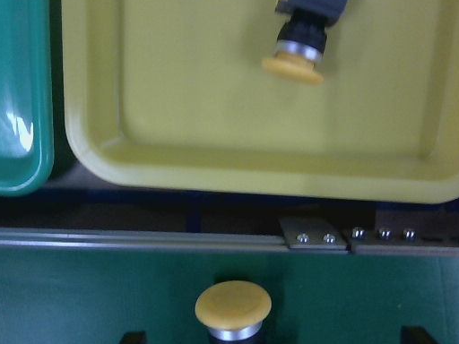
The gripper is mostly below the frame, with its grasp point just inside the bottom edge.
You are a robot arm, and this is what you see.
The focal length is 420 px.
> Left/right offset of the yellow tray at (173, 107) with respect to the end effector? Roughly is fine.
56 mm to the left.
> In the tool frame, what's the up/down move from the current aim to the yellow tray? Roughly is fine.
You need 98 mm up.
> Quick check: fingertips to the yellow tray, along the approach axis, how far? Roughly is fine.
Approx. 127 mm.
